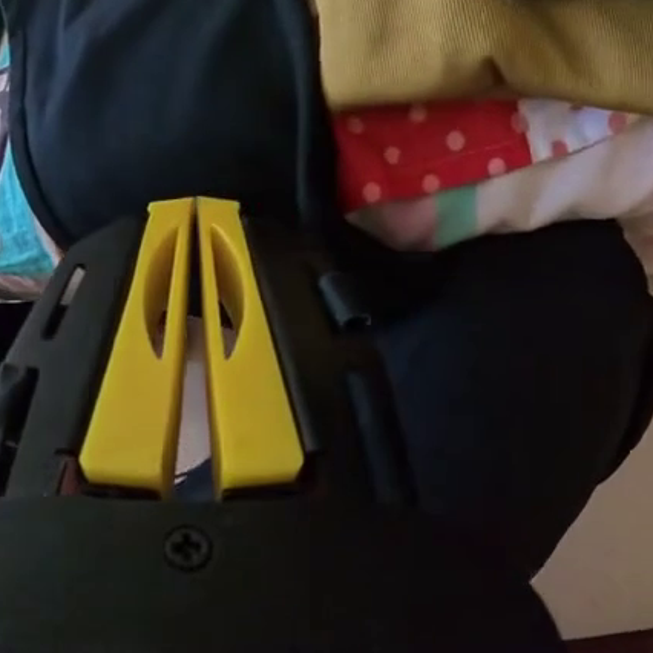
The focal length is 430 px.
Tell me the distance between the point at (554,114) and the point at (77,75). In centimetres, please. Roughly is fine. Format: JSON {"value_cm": 30}
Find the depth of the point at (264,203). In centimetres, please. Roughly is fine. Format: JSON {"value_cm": 22}
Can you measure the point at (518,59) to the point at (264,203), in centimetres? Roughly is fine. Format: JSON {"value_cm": 14}
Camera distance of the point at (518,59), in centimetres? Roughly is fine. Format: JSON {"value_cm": 13}
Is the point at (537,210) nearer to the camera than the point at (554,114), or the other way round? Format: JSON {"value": "point at (554,114)"}
